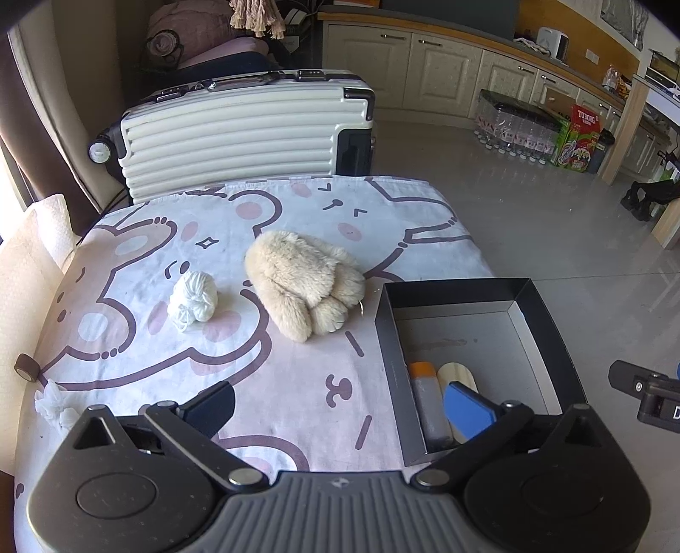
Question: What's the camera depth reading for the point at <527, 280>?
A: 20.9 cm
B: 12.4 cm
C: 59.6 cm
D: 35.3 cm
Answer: D

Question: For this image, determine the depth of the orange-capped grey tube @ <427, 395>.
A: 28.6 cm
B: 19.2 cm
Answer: A

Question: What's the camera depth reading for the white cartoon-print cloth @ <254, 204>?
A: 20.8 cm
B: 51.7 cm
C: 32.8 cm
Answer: B

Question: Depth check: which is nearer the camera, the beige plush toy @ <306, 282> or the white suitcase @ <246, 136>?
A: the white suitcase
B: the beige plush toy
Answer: B

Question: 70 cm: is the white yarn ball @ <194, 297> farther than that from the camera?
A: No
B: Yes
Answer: A

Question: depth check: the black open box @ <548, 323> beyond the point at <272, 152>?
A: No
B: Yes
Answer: A

